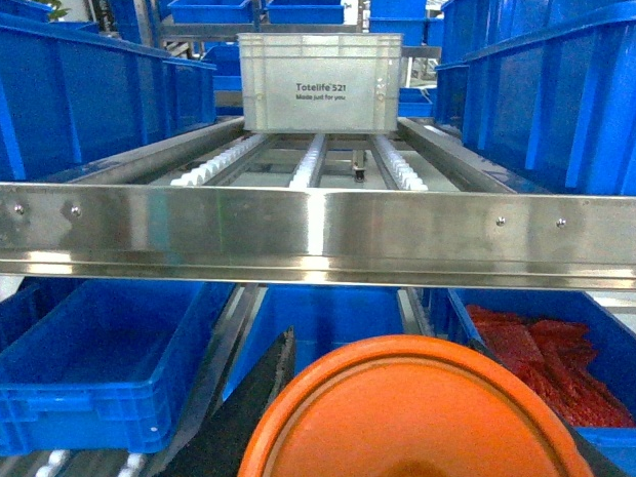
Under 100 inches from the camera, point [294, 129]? Yes
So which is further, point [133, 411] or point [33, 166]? point [133, 411]
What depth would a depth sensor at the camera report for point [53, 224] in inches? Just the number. 16.1
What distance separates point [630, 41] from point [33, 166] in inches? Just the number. 23.0
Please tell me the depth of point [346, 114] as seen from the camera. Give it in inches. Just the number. 39.2
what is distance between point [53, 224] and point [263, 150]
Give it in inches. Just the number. 22.0
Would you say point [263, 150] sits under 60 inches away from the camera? Yes
